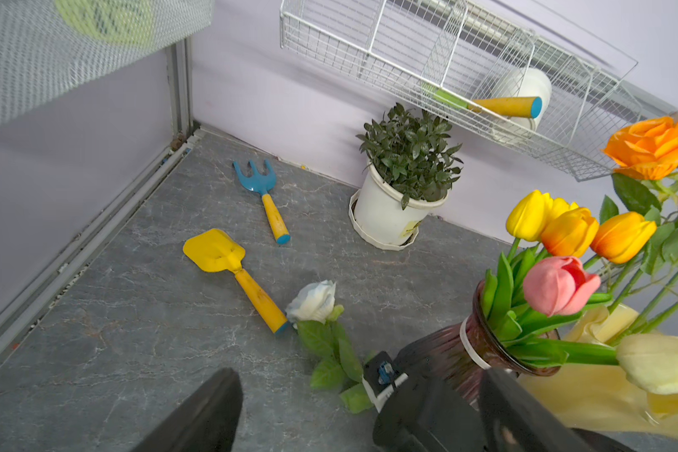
How much space is there between your fingertips and the yellow shovel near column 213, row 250? Round it. Write numbers in words.
forty centimetres
How much space is there between your fingertips and the potted plant near column 412, row 175? Round it. Write numbers in words.
forty-five centimetres
How much space is there between your fingertips and the pale yellow vase? Round it. Write numbers in words.
thirty-six centimetres
